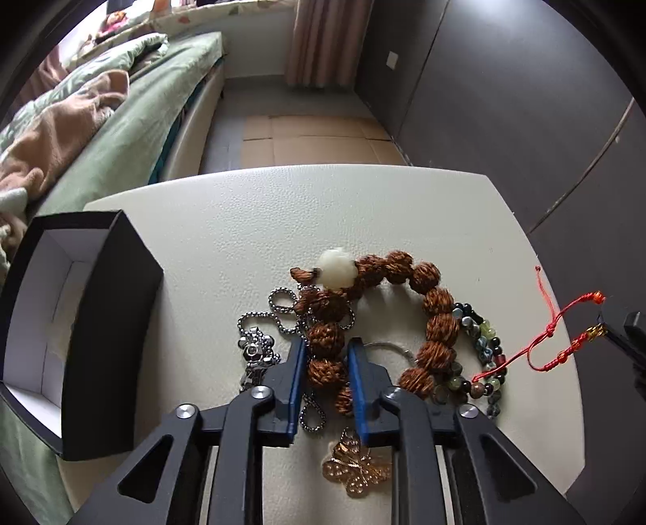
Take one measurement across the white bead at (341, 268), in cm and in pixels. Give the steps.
Real span ≈ 1.9 cm
Edge pixels: (319, 268), (357, 269)
Span in pixels = √((357 - 319)² + (269 - 268)²) = 38 px
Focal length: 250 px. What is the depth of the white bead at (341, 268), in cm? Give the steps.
Distance from the camera = focal length · real span / span in pixels = 250 · 1.9 / 38 = 12.5 cm
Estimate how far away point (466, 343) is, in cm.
14.0
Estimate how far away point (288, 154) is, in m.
0.87
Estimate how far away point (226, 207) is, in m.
0.16
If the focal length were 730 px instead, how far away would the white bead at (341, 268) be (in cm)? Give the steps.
Distance from the camera = focal length · real span / span in pixels = 730 · 1.9 / 38 = 36.5 cm
